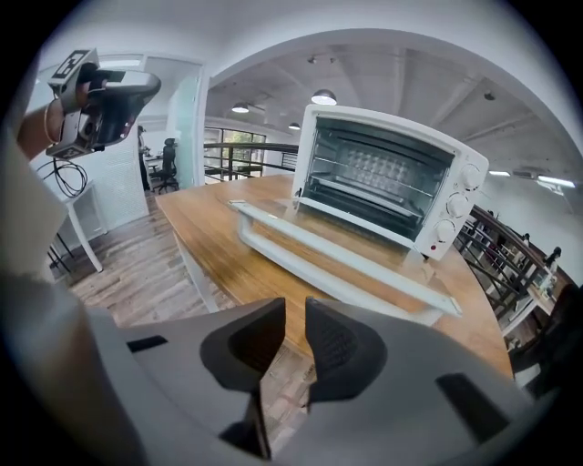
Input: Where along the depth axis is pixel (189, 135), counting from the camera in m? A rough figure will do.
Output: It's about 1.7 m away.
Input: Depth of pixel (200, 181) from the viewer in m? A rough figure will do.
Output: Roughly 2.2 m from the viewpoint.
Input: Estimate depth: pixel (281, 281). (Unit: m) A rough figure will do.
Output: Somewhere near 0.2 m.
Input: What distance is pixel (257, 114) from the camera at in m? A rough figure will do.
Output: Close to 4.0 m.
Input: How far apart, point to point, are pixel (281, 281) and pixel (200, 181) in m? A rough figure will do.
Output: Roughly 2.8 m in a straight line.
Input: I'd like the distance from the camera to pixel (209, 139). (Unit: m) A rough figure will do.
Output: It's 4.1 m away.
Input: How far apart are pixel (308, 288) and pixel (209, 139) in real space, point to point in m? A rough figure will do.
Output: I'd say 6.1 m.
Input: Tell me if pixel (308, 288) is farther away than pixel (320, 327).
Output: yep
